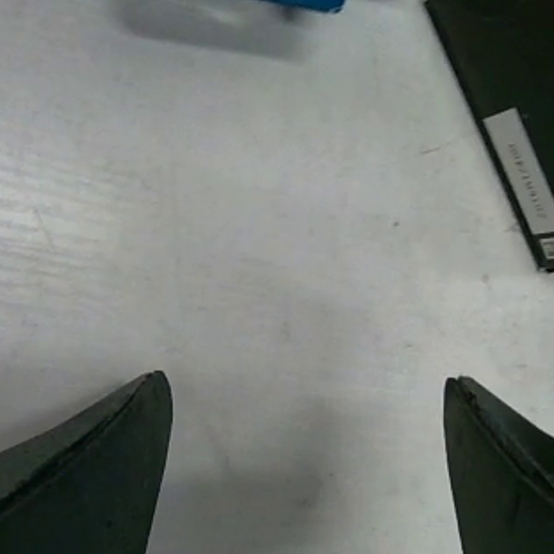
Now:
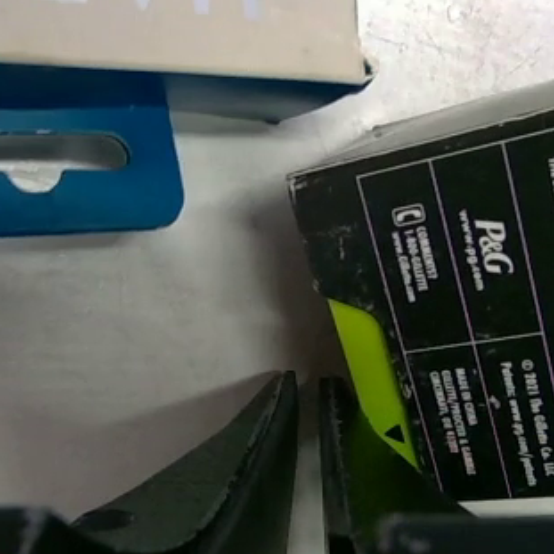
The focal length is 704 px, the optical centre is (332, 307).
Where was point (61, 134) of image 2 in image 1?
out of view
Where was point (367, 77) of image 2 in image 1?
out of view
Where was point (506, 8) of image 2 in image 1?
out of view
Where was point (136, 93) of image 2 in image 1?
out of view
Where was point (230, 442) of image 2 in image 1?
on the gripper
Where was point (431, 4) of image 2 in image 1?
out of view
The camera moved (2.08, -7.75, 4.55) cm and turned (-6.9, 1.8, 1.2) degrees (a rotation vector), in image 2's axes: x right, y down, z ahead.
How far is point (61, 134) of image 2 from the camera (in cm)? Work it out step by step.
In image 1: out of view, so can't triangulate
Estimated depth ≈ 11.0 cm
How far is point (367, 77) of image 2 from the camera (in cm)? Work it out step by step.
In image 1: out of view, so can't triangulate
Estimated depth ≈ 12.2 cm
